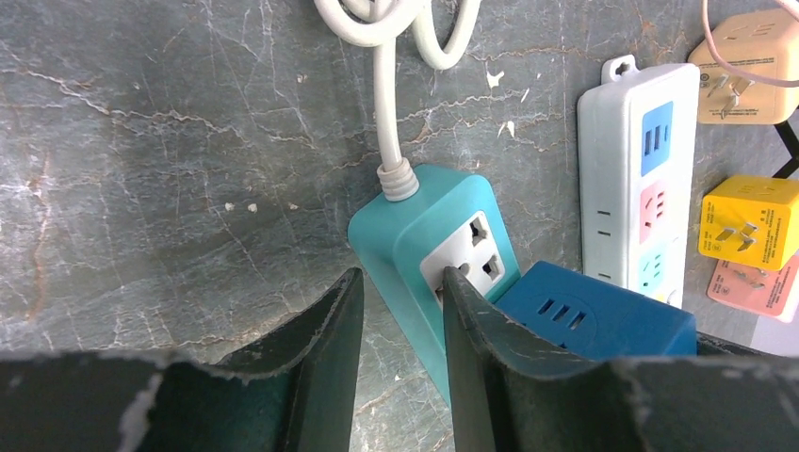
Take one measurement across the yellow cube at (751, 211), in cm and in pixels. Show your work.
Actual span ≈ 8.0 cm
Edge pixels: (747, 265), (754, 176)
Span in the image = sqrt((754 - 747)^2 + (265 - 176)^2) = 89 px
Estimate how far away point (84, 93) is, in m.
0.10
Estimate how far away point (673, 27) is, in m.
0.26
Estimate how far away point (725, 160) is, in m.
0.36
